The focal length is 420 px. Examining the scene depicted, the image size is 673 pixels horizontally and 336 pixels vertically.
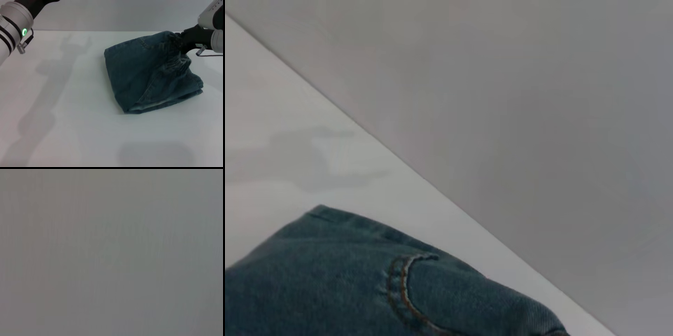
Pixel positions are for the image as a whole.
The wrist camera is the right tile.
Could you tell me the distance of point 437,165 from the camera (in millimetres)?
428

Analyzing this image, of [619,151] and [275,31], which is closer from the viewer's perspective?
[619,151]

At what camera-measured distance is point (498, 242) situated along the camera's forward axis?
399 mm

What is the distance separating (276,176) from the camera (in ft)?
1.273

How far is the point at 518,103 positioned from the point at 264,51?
391 mm

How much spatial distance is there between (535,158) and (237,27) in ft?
1.598

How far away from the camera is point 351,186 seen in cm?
40.4

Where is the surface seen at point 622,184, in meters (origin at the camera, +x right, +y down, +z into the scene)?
(0.122, 0.012, 0.309)

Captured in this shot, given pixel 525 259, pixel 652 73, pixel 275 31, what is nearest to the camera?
pixel 652 73

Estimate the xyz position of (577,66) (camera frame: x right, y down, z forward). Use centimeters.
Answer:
(8.9, -7.4, 30.6)

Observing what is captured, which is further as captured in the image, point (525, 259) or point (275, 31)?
point (275, 31)

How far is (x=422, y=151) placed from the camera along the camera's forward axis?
1.430 feet

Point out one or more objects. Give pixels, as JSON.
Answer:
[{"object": "shorts", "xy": [366, 287]}]

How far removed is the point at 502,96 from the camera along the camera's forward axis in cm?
35.4

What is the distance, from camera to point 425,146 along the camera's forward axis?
43.2 cm

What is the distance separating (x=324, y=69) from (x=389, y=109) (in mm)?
116

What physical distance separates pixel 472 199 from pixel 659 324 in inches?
7.22

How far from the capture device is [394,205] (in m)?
0.399
